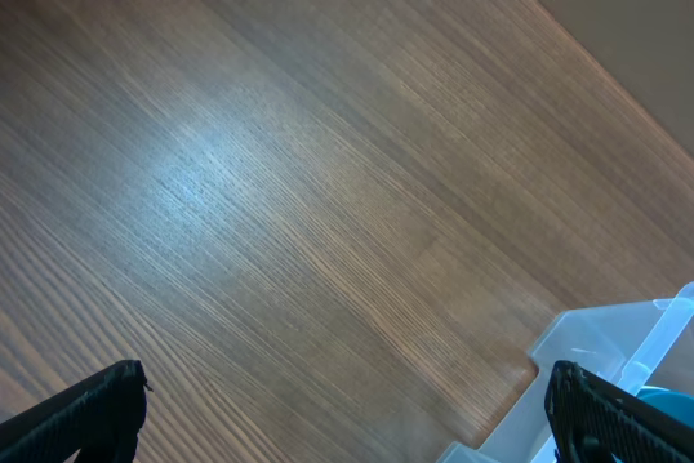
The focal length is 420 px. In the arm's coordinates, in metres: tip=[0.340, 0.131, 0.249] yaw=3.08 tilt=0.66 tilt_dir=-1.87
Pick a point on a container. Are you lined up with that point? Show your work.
Container: at (690, 363)
Where the gripper would land, going straight down: (289, 329)
Error right in the image ≈ 0.316 m
Error up in the image ≈ -0.023 m
Image right, in the arm's axes = (cos(yaw), sin(yaw)) = (cos(3.08), sin(3.08)) = (-0.998, 0.062)
Image up, in the arm's axes = (-sin(yaw), cos(yaw)) = (-0.062, -0.998)
Move = error right · image right + error up · image up = 0.316 · (-0.998, 0.062) + (-0.023) · (-0.062, -0.998) = (-0.314, 0.043) m
Goal = tip + move = (0.340, 0.131) + (-0.314, 0.043) = (0.026, 0.174) m
Length of the move = √((-0.314)² + 0.043²) = 0.317 m
Lined up (within 0.02 m)? 0.317 ≥ 0.02, so no
